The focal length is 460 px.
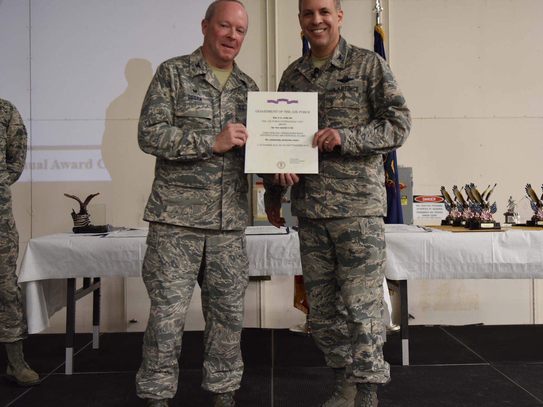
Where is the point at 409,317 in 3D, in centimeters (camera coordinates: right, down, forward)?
(120, 98, 392)

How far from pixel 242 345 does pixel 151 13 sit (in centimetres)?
282

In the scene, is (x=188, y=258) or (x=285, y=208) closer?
(x=188, y=258)

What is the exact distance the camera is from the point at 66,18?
3.90 metres

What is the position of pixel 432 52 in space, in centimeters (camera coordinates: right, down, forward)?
(141, -132, 386)

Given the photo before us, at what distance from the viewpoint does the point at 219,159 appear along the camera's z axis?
1860mm

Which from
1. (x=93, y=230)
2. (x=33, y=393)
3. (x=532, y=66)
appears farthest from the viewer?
(x=532, y=66)

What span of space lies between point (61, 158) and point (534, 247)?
11.9ft

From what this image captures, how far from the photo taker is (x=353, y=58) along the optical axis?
1.86 meters

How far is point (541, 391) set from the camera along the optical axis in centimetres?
232

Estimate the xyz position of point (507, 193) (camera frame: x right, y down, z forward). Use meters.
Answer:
(2.06, -0.08, 3.87)

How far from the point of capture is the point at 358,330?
1794mm

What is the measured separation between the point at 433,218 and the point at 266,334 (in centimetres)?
164

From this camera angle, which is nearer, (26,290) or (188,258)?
(188,258)

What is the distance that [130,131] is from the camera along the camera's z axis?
3.94m

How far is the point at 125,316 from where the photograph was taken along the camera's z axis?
3.97 meters

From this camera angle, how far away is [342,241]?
5.95 feet

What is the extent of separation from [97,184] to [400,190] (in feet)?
8.21

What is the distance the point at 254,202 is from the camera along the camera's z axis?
3774 mm

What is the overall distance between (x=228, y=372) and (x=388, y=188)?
2034mm

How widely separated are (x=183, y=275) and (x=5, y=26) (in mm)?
3302

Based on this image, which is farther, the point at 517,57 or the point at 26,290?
the point at 517,57

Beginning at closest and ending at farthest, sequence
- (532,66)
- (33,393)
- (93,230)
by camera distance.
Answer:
1. (33,393)
2. (93,230)
3. (532,66)
